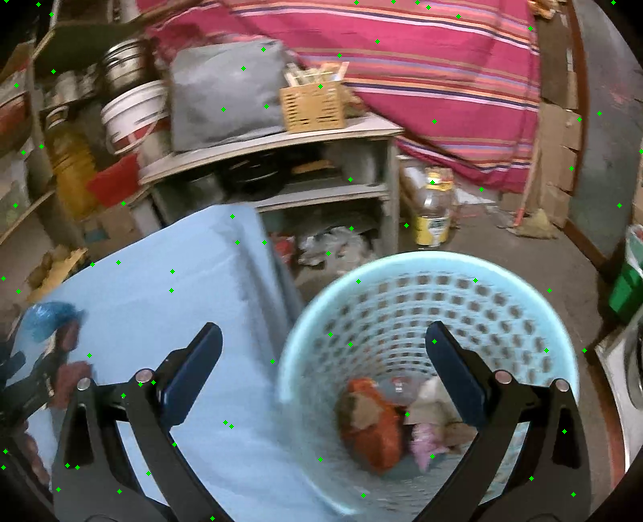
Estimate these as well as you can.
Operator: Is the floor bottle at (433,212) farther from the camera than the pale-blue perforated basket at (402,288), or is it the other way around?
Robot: floor bottle
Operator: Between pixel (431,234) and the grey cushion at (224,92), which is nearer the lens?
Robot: grey cushion at (224,92)
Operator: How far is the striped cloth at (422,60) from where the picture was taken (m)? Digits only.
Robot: 0.674
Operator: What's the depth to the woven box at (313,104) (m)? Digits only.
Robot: 0.546
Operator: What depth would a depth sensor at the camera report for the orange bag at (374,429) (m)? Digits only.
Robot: 0.233
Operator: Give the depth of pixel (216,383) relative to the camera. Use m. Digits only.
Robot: 0.175
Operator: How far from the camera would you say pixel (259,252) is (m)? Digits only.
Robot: 0.361
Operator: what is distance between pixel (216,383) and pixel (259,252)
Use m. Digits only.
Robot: 0.217
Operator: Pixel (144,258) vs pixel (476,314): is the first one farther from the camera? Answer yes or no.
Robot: yes
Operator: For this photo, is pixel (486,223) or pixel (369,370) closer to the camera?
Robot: pixel (369,370)
